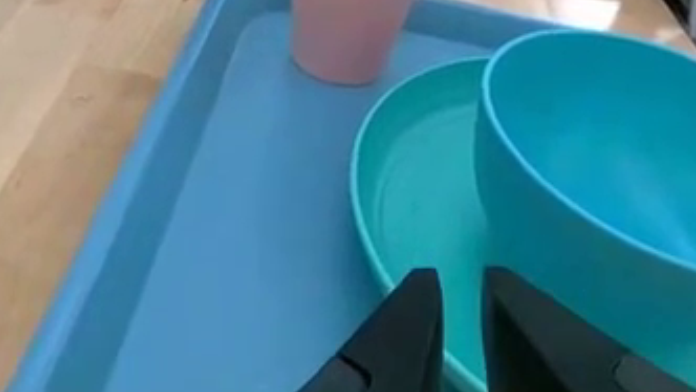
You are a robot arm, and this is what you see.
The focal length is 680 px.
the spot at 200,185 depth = 12.2 in
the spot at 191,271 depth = 10.8 in
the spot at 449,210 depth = 12.2 in
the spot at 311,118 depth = 14.3 in
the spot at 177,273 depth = 10.7 in
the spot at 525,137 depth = 12.2 in
